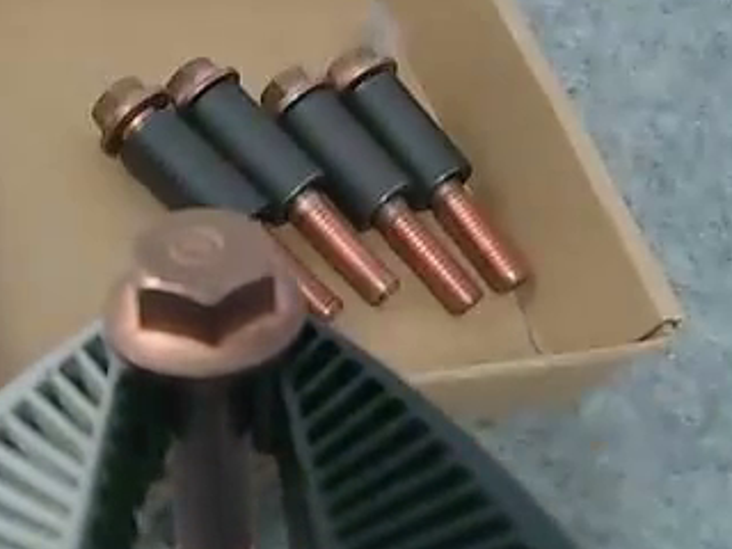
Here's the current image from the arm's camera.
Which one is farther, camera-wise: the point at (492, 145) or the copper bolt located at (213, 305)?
the point at (492, 145)
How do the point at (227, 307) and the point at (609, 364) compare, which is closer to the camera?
the point at (227, 307)
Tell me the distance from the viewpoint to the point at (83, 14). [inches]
approx. 10.9 inches
